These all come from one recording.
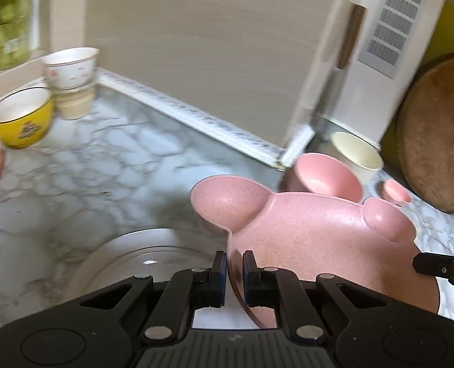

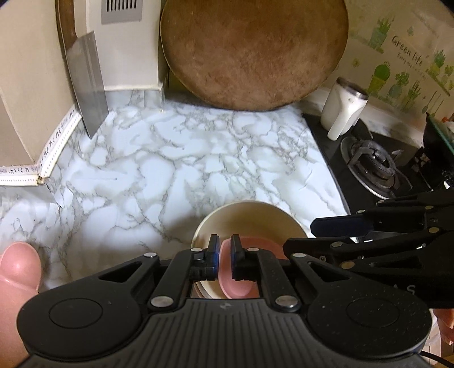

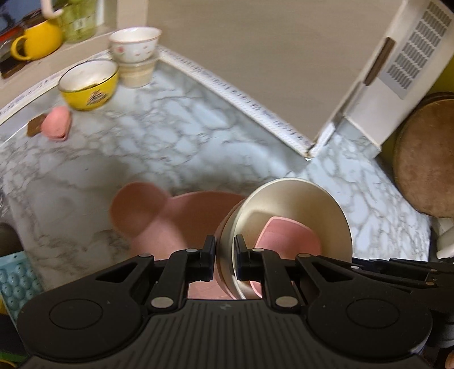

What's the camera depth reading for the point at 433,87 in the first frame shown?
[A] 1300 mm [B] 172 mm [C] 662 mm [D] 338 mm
D
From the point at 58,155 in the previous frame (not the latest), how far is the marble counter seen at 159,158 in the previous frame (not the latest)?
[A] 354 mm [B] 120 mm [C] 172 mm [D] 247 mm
C
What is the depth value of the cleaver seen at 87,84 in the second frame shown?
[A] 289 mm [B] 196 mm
A
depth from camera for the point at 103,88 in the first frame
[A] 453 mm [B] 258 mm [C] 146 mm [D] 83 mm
A
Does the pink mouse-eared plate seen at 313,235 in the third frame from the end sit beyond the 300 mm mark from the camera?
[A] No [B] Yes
A
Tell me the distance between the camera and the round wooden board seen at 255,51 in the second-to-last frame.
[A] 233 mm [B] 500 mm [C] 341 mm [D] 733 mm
C
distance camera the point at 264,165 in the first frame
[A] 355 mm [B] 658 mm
A
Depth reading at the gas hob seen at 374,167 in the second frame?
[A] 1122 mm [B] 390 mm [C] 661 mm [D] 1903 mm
B
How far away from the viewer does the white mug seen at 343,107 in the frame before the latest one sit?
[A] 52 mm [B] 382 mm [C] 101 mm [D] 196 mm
B
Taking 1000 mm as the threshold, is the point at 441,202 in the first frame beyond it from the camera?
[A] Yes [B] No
B
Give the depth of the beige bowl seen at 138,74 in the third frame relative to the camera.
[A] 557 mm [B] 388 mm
B
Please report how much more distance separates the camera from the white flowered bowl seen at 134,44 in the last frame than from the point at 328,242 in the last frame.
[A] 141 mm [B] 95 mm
A
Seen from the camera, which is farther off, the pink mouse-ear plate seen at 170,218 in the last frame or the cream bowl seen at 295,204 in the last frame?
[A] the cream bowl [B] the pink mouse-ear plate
B
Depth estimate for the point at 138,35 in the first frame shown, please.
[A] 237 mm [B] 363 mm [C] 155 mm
B
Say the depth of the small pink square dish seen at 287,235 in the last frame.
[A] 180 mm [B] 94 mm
A
